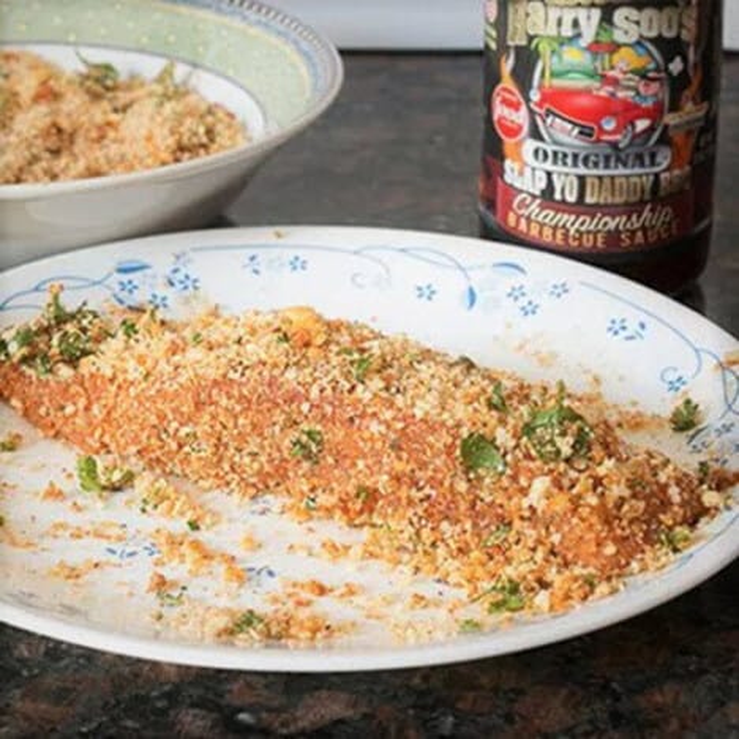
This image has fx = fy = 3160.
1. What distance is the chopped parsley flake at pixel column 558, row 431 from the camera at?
92.4 cm
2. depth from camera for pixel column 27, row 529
94.2 cm
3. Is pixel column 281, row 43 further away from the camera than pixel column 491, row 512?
Yes
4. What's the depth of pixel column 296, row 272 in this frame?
107.4 cm
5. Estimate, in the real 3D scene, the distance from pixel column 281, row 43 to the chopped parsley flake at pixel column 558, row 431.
31.5 cm
